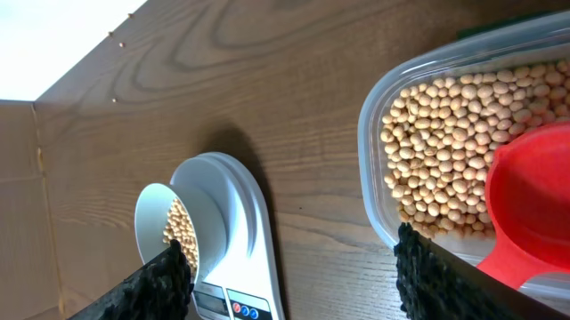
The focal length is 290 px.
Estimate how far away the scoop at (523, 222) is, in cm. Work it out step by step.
True span ≈ 6.7 cm
Edge pixels: (523, 134), (523, 282)
Span in pixels = 282 − 134 = 148 px
Depth = focal length × true span ÷ span in pixels = 290 × 6.7 ÷ 148 = 13.1 cm
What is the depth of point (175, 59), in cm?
39.7
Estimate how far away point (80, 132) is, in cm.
63.5
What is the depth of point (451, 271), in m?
0.067
